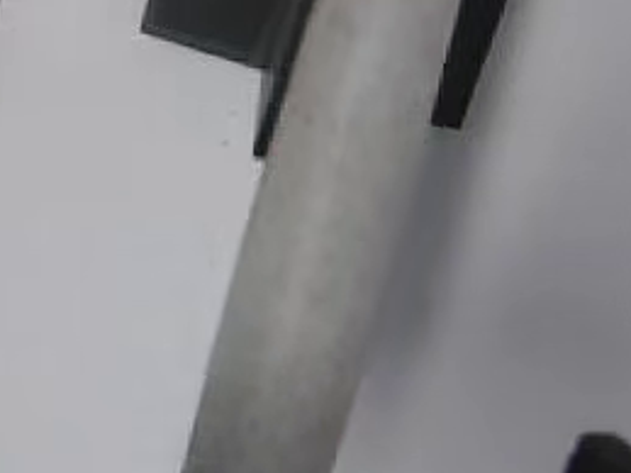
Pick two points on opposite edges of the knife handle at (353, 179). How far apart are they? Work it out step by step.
Actual size ≈ 1.9 cm
Endpoints: (266, 153), (413, 197)
Size in the image = √((413 - 266)² + (197 - 153)²) = 153 px
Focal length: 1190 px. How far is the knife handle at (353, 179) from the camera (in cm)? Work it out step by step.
Depth = focal length × actual size / size in the image = 1190 × 1.9 / 153 = 14.8 cm
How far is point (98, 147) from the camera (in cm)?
28.3
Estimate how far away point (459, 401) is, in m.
0.30
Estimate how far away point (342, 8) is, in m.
0.14
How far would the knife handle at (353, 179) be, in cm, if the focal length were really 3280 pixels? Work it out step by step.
Depth = focal length × actual size / size in the image = 3280 × 1.9 / 153 = 40.7 cm
